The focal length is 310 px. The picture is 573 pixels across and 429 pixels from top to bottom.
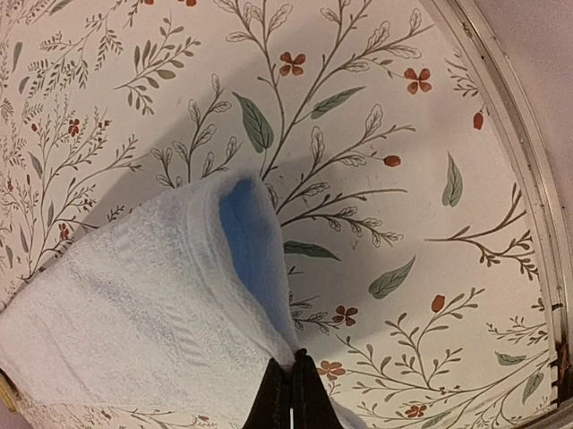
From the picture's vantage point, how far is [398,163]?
0.140 m

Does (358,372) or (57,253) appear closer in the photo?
(358,372)

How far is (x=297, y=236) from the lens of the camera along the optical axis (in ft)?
0.532

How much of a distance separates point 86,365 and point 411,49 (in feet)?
1.275

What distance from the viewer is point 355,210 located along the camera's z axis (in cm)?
15.1

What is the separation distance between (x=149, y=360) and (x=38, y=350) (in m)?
0.241

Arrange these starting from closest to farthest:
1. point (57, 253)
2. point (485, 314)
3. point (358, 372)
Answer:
point (485, 314), point (358, 372), point (57, 253)

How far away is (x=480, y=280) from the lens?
0.144m

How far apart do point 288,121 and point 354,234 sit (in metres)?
0.067

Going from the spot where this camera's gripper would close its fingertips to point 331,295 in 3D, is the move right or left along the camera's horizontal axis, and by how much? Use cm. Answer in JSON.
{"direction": "right", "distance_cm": 2.3}

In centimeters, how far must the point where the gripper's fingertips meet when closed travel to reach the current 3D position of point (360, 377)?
11.1

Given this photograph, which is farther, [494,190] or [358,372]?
[358,372]

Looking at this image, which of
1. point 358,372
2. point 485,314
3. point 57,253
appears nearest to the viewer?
point 485,314

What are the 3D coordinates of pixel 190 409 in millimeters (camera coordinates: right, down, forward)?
(-86, 174, 221)

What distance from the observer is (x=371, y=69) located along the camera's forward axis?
5.19 inches

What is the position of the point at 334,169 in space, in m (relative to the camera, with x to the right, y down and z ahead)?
(0.023, -0.021, 0.149)

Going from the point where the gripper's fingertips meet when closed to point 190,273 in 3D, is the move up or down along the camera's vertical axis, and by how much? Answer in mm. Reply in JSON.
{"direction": "up", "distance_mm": 20}

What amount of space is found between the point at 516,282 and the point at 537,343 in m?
0.059

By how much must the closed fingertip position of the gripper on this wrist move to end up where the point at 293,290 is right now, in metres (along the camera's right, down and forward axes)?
(0.002, -0.007, 0.078)

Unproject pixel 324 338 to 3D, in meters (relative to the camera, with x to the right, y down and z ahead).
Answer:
(0.022, 0.077, 0.175)

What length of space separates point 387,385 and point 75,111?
293 mm

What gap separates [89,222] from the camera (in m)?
0.199

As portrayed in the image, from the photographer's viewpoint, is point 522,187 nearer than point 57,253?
Yes

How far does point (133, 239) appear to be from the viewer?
0.163 metres

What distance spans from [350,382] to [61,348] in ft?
1.019

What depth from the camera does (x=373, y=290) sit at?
6.29 inches

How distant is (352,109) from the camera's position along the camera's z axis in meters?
0.139
